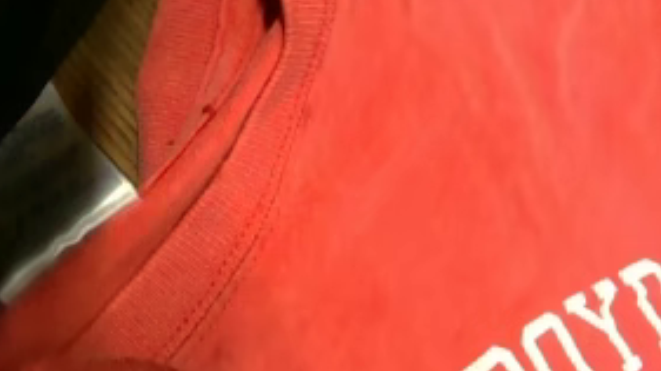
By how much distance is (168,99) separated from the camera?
0.175 m

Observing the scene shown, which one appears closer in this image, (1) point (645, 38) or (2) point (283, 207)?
(2) point (283, 207)

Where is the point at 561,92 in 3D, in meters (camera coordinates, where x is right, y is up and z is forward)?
(0.072, 0.029, 0.246)

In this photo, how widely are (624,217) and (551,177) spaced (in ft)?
0.122

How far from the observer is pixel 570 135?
249mm

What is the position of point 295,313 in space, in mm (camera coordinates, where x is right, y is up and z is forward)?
(-9, -33, 196)

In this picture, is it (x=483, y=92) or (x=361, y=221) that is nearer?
(x=361, y=221)

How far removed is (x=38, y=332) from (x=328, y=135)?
86 millimetres

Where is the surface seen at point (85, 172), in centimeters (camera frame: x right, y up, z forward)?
(-5.3, 0.3, 16.3)

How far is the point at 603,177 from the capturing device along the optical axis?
258 millimetres

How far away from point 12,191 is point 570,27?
177 millimetres

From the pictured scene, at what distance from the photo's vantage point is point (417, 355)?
0.216m

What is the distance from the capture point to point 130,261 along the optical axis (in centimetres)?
16.7

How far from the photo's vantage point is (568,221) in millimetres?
249

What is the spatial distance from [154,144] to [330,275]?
0.060m

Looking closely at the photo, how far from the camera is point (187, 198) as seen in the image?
0.175m

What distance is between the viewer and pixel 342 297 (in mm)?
204

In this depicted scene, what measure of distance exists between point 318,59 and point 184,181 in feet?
0.152

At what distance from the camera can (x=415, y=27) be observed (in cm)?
21.4

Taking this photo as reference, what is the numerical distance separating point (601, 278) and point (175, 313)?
149mm

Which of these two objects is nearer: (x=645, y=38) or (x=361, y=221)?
(x=361, y=221)

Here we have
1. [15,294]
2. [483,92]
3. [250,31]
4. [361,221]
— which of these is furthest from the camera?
[483,92]

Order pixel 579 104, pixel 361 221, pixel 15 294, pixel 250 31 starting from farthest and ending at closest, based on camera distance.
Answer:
pixel 579 104, pixel 361 221, pixel 250 31, pixel 15 294
